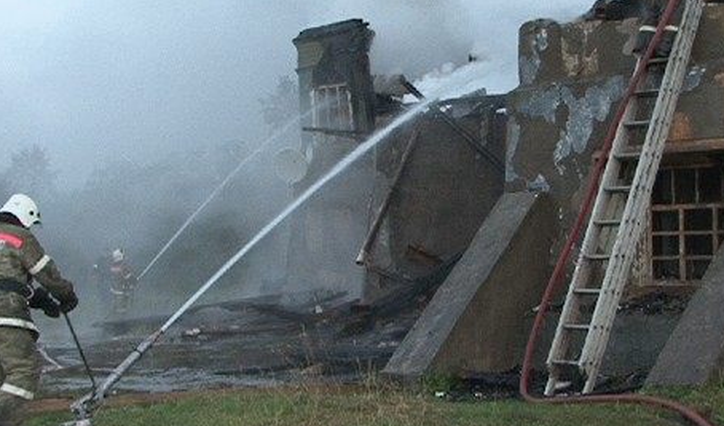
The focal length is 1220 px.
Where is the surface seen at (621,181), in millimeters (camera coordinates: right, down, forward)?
(1956, -240, 9116)

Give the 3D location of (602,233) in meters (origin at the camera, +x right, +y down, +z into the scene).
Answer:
(1.76, 0.15, 8.85)

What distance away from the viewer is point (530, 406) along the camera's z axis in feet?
24.2

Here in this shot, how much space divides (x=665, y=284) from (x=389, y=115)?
8884mm

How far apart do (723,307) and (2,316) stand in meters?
4.58

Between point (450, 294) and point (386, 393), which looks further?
point (450, 294)

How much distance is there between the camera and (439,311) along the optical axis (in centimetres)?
945

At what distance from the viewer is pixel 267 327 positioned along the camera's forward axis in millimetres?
15001

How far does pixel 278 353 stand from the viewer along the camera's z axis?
12309mm

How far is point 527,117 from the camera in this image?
10492 millimetres

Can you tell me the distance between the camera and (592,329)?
318 inches

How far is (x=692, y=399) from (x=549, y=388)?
107cm

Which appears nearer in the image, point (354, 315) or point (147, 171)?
point (354, 315)

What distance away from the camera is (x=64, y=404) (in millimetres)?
8817

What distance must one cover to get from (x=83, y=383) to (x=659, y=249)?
5.05m

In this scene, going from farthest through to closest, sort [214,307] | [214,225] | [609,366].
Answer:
[214,225] → [214,307] → [609,366]

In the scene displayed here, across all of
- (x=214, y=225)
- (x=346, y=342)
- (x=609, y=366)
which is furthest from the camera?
(x=214, y=225)

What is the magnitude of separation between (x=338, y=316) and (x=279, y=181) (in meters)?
9.89

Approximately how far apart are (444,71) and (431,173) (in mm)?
3322

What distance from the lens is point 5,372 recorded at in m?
7.35

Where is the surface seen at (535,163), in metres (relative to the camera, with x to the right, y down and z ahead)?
(1.49, -0.42, 10.40)

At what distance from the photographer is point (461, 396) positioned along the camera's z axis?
8.51 meters

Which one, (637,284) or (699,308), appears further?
(637,284)
